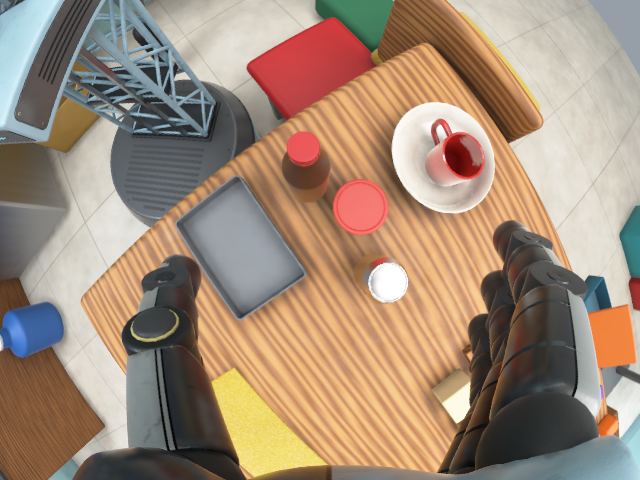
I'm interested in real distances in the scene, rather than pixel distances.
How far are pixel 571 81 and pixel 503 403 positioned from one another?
226.2cm

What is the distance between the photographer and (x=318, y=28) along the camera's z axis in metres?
0.795

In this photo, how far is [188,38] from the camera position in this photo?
1212 mm

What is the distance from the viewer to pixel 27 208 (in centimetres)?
91.2

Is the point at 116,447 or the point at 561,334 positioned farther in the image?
the point at 116,447

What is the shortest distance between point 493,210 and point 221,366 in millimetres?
588

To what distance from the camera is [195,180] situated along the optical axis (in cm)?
92.4

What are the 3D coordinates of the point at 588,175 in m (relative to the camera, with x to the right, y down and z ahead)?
(1.625, -0.390, 1.248)

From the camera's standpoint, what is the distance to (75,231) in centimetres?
121.7

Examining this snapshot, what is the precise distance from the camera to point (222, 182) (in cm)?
49.0

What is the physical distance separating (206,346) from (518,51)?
6.719 ft

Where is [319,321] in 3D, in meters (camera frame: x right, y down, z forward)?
(-0.001, 0.139, 0.495)

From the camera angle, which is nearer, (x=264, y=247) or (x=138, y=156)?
(x=264, y=247)

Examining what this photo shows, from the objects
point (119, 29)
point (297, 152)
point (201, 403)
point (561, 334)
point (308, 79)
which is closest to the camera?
point (561, 334)

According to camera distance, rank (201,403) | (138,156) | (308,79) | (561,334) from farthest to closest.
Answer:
(138,156) → (308,79) → (201,403) → (561,334)

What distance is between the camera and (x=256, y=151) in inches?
19.30

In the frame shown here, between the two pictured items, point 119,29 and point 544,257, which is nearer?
point 544,257

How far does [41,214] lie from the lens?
3.386 ft

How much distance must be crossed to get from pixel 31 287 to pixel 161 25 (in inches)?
69.45

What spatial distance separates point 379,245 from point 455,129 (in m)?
0.255

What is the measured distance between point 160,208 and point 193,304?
37.35 inches

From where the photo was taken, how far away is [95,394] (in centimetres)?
122.9

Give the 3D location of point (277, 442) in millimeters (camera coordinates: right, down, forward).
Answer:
(-85, 403, 493)
